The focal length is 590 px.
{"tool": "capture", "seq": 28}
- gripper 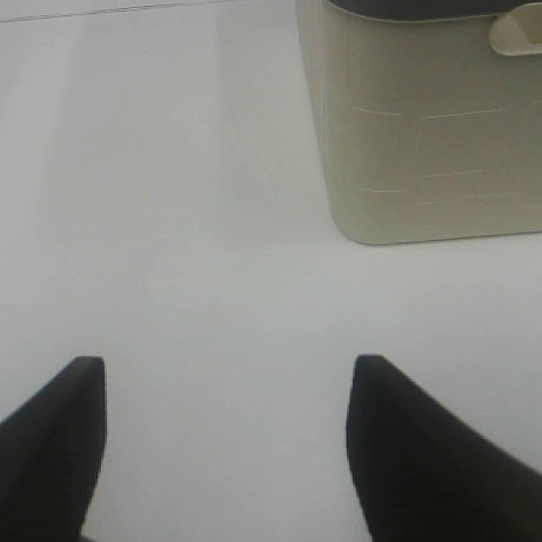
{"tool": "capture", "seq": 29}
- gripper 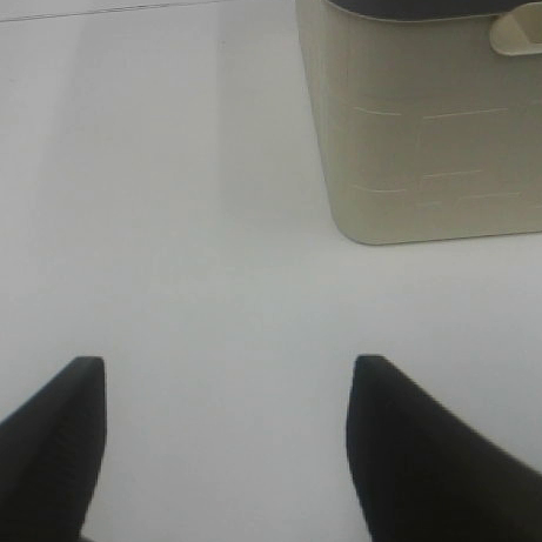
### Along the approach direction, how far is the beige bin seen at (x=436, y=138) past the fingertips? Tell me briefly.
Around 8.4 inches to go.

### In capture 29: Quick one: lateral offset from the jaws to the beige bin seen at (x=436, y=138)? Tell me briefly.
4.6 inches right, roughly.

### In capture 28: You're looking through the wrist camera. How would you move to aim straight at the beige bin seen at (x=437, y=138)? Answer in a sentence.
That's 4.7 inches right and 0.5 inches up.

